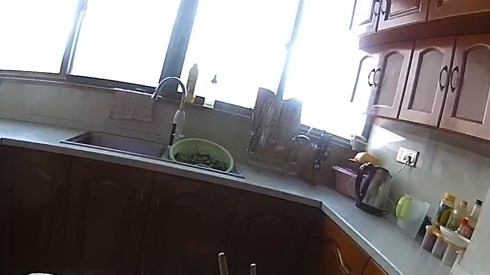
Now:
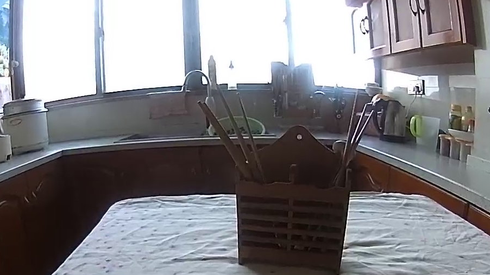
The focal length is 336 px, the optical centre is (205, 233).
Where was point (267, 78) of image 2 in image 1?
[250, 104]
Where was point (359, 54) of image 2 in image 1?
[356, 104]
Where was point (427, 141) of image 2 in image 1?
[408, 225]
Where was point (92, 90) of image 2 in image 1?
[56, 69]
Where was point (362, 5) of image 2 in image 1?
[378, 54]
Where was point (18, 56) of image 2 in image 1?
out of view
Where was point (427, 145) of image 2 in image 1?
[407, 229]
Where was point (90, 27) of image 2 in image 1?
out of view
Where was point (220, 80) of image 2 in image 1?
[198, 92]
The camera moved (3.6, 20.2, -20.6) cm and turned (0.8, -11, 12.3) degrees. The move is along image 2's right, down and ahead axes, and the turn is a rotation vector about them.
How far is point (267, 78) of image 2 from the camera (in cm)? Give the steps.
Same point in image 1: (250, 104)
Lens distortion: too large to triangulate
Estimated depth ≈ 207.5 cm
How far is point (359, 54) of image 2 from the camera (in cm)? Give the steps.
Same point in image 1: (356, 104)
Lens distortion: too large to triangulate
Estimated depth ≈ 171.4 cm
